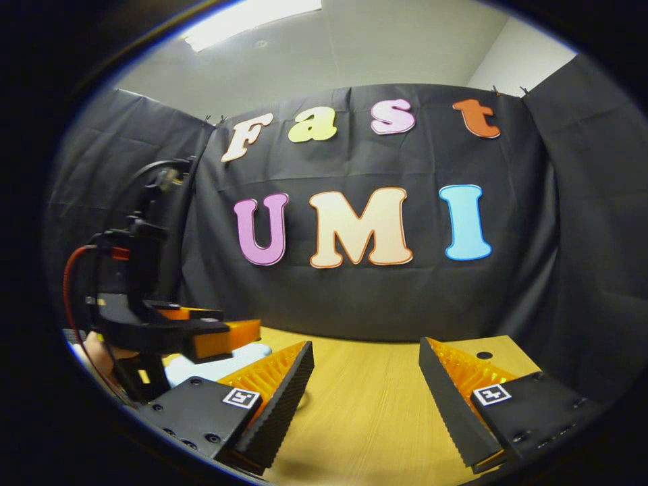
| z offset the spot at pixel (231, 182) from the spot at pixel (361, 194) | 8.8in |
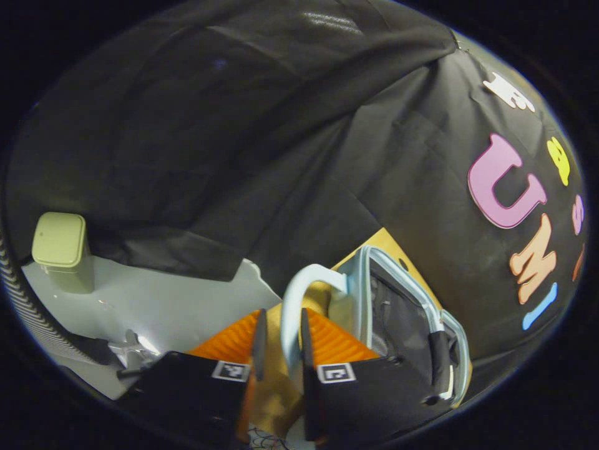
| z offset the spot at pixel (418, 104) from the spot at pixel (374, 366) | 17.8in |
